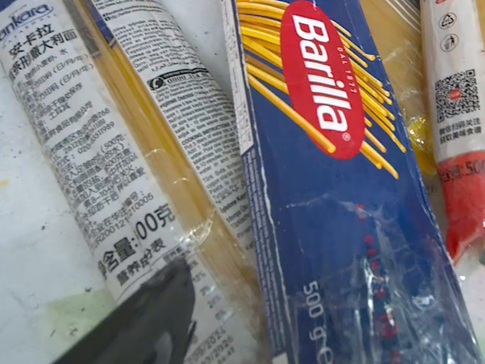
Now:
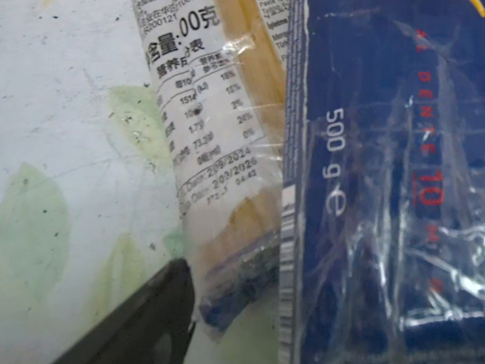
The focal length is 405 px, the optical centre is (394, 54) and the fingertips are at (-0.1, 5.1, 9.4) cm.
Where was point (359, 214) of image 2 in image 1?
[345, 361]
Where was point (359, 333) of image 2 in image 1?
out of view
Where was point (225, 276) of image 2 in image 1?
out of view
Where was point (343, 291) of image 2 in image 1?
out of view
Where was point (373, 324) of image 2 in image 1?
out of view
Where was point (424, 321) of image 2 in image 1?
out of view
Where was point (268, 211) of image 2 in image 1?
out of view
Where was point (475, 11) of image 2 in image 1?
[391, 176]
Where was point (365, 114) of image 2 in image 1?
[335, 282]
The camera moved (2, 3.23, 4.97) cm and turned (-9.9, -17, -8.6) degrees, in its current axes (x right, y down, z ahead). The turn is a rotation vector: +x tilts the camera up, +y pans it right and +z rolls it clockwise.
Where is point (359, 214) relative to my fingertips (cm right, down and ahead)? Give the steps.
Match in image 1: (345, 361)
Lens distortion: small
With the camera's turn undone = (345, 361) rotated by (9.9, 17, 8.6) degrees = (429, 260)
Parallax in x = 429 − 359 = 70 px
Pixels from centre = 429 − 394 = 35 px
Depth = (focal length × move right − pixels from centre × move ahead) / parallax = (405 × 2 − 35 × 4.97) / 70 = (810 − 173.95) / 70 = 636.05 / 70 = 9.1 cm
Right of the camera ≈ -0.8 cm
Down from the camera ≈ 3.4 cm
Offset = (right, down, depth) − fingertips = (-0.8, 3.4, 9.1) − (-0.1, 5.1, 9.4) = (-0.7, -1.7, -0.3) cm
Between the fingers? maybe
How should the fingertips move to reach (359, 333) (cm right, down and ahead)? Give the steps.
Match in image 1: out of view, so can't triangulate
Depth ≈ 8.2 cm
Right of the camera ≈ -0.7 cm
Down from the camera ≈ 5.3 cm
Offset = (right, down, depth) − fingertips = (-0.7, 5.3, 8.2) − (-0.1, 5.1, 9.4) = (-0.6, 0.2, -1.2) cm
Between the fingers? yes
